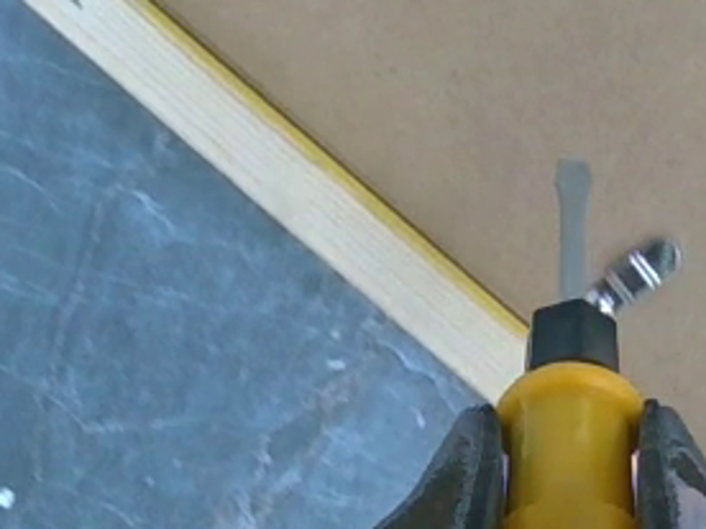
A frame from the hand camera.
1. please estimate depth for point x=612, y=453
about 11.8 centimetres
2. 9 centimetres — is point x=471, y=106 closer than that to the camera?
no
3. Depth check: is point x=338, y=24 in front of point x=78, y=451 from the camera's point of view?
yes
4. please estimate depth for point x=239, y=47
about 23.7 centimetres
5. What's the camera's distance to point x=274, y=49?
about 23.5 centimetres
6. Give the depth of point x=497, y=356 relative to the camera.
about 23.8 centimetres
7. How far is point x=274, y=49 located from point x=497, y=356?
about 7.9 centimetres
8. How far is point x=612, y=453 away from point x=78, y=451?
about 17.6 centimetres
